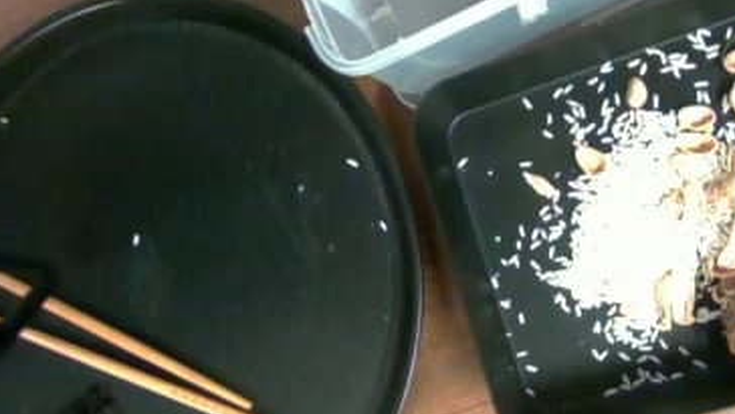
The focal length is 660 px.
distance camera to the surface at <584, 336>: 33.5 centimetres.
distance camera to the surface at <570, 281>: 33.8 centimetres.
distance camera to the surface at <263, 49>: 40.3 centimetres.
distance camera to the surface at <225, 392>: 40.2 centimetres.
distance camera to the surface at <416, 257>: 35.3 centimetres.
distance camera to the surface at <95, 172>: 44.0 centimetres.
